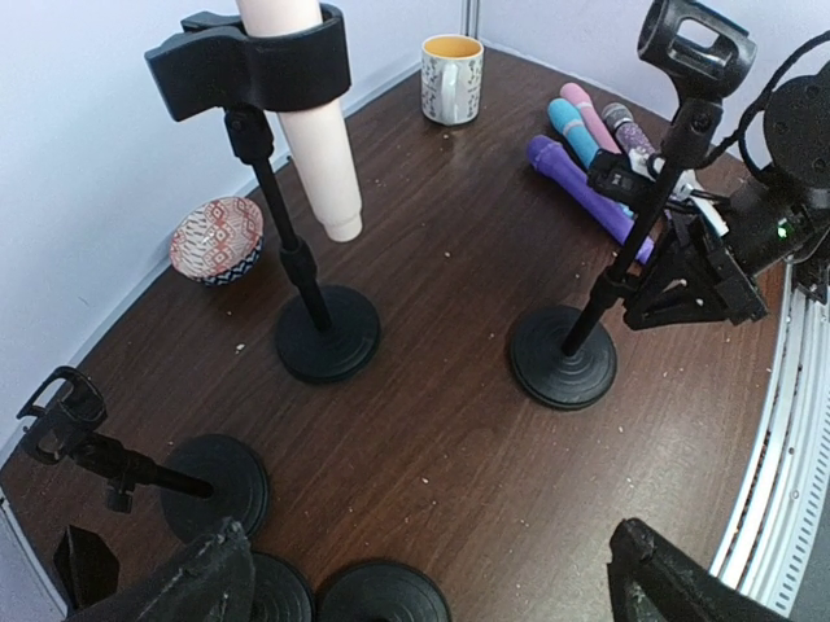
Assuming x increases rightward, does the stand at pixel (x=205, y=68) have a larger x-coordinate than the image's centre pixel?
No.
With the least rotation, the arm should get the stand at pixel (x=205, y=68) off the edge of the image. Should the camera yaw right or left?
Right.
